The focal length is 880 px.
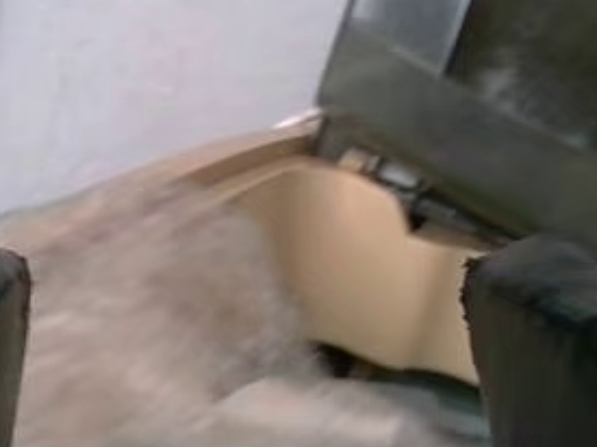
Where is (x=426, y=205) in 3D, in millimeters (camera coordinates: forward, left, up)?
(413, -56, 9)

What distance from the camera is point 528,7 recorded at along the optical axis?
15.50 inches

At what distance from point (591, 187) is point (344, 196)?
0.10 metres

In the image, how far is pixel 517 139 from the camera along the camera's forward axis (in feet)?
1.30

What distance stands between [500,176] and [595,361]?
0.33m

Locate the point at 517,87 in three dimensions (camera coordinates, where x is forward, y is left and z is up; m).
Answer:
(0.396, -0.093, 0.059)

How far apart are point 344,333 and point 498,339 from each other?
1.064 ft

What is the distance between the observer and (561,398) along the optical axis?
80 millimetres

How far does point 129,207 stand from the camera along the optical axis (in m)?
0.27

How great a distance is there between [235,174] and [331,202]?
0.06 meters

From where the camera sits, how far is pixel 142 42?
64.9 centimetres

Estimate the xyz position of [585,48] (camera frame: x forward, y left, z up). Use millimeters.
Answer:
(389, -118, 73)

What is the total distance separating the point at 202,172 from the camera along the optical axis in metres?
0.33

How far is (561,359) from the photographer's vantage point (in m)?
0.08

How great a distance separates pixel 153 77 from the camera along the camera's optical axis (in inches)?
25.66

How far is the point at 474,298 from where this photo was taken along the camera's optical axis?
0.10 m
